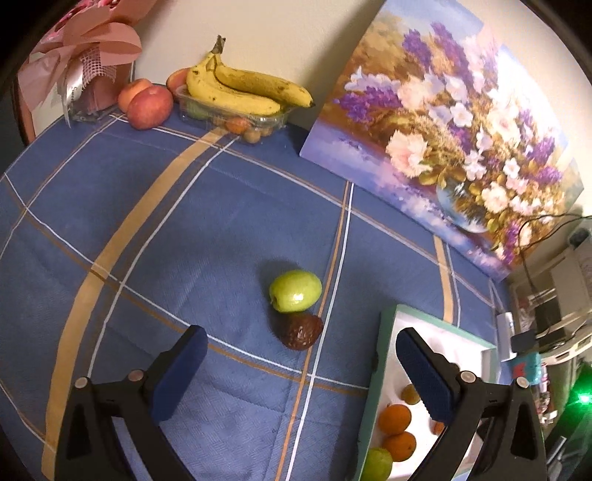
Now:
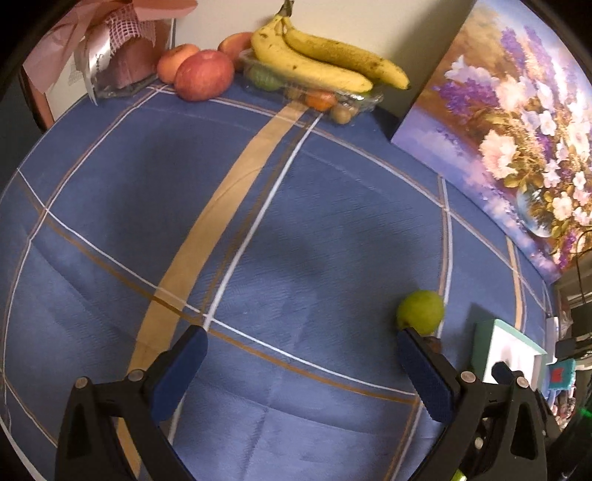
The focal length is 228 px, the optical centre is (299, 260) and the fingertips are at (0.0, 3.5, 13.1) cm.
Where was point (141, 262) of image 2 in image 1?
[87, 246]
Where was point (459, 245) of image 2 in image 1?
[359, 239]
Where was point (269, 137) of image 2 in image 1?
[187, 157]
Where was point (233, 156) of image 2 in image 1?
[158, 172]
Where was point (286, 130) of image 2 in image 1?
[202, 151]
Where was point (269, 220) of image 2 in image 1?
[173, 219]
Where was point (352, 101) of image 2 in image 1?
[260, 123]
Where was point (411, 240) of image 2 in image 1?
[299, 234]
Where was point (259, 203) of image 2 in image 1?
[168, 206]
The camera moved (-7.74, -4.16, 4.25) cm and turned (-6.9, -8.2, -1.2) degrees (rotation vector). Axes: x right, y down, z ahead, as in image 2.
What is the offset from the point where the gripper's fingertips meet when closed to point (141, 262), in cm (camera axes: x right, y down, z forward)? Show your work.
Same point in image 1: (87, 246)
Lens distortion: too large to triangulate
Depth ≈ 14.3 cm
Right of the camera ≈ -12.0 cm
Down from the camera ≈ 0.2 cm
From the fingertips = (right, down, depth) - fingertips = (-12.0, 0.2, 14.3) - (0.0, 3.5, 13.1) = (-12.0, -3.3, 1.2) cm
If I closed now, would that point be between the fingertips? no
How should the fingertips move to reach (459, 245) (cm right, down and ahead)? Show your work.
Same point in image 1: (359, 239)
Lens distortion: too large to triangulate
Depth ≈ 23.3 cm
Right of the camera ≈ 20.0 cm
Down from the camera ≈ -1.8 cm
From the fingertips = (right, down, depth) - fingertips = (20.0, -1.8, 23.3) - (0.0, 3.5, 13.1) = (20.0, -5.3, 10.2) cm
If I closed now, would that point be between the fingertips? no
